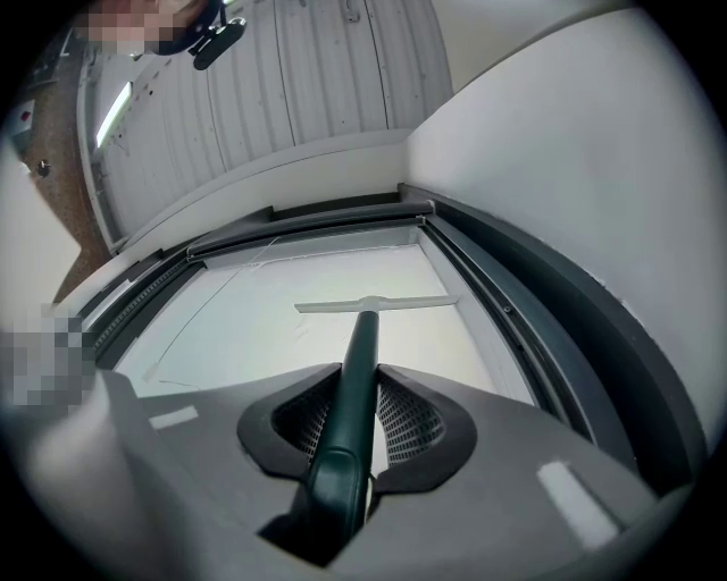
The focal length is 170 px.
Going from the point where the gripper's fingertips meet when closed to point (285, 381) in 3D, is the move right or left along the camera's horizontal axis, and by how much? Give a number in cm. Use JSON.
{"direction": "left", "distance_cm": 3.0}

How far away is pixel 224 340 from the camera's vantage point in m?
0.241

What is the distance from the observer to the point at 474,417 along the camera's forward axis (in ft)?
0.148

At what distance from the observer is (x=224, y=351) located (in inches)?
8.75

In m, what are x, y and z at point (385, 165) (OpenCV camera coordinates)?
(0.144, -0.726, 0.914)

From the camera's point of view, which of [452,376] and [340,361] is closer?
[452,376]

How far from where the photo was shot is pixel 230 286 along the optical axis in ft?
1.296

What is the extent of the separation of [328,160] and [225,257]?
0.855m

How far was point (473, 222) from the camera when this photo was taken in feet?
0.780

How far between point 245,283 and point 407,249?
1.404 ft

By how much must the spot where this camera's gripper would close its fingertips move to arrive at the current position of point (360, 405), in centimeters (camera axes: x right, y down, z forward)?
(0.6, 1.1, -2.7)

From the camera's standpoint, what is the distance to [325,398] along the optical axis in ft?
0.276

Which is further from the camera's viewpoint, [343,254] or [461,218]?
[343,254]

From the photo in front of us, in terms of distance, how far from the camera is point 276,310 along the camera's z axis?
294 mm

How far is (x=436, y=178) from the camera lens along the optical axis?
45.7 cm

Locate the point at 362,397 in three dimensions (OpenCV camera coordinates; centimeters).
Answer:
(0.1, 6.3, 8.5)

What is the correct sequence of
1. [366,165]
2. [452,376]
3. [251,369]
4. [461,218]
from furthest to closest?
[366,165] → [461,218] → [251,369] → [452,376]

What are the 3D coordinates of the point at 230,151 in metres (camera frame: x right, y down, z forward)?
(-1.155, -1.168, 1.044)

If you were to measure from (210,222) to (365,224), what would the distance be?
156.2 centimetres

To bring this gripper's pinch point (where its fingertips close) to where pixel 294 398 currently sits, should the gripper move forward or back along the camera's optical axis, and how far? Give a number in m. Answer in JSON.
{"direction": "back", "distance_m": 0.047}

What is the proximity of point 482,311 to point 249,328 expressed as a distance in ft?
1.135

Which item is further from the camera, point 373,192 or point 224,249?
point 373,192

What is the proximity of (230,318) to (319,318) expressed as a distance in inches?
7.77

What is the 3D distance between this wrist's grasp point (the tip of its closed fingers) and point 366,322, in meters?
0.039

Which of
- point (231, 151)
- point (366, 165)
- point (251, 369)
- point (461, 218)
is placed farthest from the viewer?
point (231, 151)

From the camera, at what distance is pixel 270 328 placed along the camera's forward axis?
257 millimetres

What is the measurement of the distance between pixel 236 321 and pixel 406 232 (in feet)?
1.390
